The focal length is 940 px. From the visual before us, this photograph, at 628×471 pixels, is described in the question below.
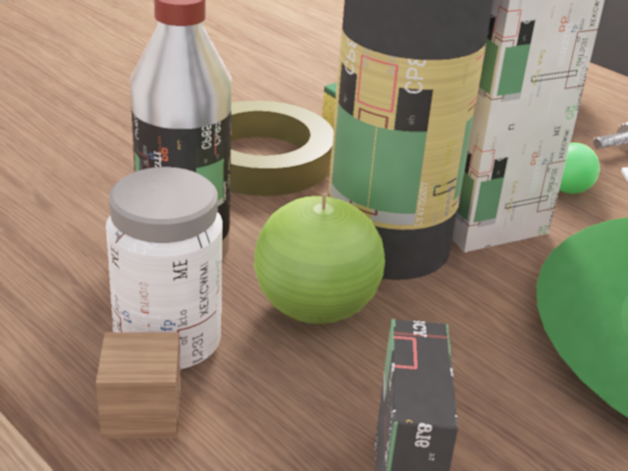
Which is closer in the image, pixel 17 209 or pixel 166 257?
pixel 166 257

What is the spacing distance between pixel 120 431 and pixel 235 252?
0.181 metres

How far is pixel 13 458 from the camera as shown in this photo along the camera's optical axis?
163.3 cm

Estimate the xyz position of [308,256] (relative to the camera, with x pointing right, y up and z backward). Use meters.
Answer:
(-0.003, -0.012, -0.534)

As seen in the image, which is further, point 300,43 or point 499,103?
point 300,43

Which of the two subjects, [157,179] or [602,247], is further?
[602,247]

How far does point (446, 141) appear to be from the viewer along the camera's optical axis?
573mm

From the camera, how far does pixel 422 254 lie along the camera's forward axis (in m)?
0.616

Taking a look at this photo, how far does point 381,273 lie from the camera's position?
1.842 ft

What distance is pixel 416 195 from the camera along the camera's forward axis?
587 mm

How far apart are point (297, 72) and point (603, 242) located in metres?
0.360

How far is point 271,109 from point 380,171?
0.212 metres

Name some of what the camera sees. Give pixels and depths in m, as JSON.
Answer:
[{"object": "ball", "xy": [579, 169], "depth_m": 0.706}, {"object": "block", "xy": [139, 386], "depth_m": 0.471}]

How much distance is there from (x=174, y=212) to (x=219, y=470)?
133 mm

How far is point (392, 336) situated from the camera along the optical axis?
17.61 inches

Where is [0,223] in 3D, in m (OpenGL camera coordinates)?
(-0.216, 0.008, -0.649)

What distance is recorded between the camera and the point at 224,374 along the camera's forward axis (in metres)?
0.535

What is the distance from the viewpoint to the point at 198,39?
55.0cm
